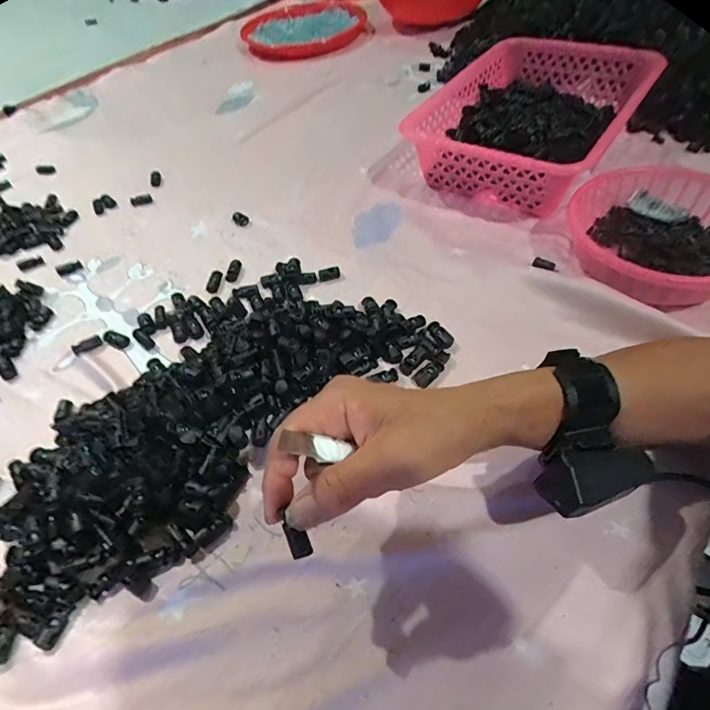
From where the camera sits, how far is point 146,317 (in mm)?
470

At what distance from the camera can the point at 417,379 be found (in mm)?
394

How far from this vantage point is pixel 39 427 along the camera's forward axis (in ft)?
1.317

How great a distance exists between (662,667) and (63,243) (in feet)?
2.272

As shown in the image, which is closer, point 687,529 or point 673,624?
point 673,624

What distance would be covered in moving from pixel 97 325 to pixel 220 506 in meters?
0.258

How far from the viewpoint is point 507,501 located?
1.065ft

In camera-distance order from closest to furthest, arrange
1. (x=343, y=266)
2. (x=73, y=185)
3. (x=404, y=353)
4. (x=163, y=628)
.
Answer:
(x=163, y=628) → (x=404, y=353) → (x=343, y=266) → (x=73, y=185)

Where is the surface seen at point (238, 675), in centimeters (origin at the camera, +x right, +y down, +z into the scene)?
(-7.0, 19.1, 27.4)

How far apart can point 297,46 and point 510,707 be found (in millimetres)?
991

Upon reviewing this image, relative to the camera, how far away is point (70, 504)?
1.094 feet

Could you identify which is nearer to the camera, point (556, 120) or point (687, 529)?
point (687, 529)

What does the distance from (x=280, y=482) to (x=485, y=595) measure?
0.500ft

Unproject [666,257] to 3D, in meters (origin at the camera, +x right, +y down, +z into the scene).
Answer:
(0.299, -0.094, 0.443)

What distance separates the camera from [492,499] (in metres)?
0.327

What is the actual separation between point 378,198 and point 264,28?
0.594 metres

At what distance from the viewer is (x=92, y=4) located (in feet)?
3.943

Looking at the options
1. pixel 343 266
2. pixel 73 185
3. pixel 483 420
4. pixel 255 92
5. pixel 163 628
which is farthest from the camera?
pixel 255 92

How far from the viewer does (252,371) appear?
1.272 feet

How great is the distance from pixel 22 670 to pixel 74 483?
0.374ft

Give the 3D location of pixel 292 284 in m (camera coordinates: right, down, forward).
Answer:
(-0.064, -0.072, 0.475)

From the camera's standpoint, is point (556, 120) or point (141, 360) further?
point (556, 120)

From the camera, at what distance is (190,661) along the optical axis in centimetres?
28.1
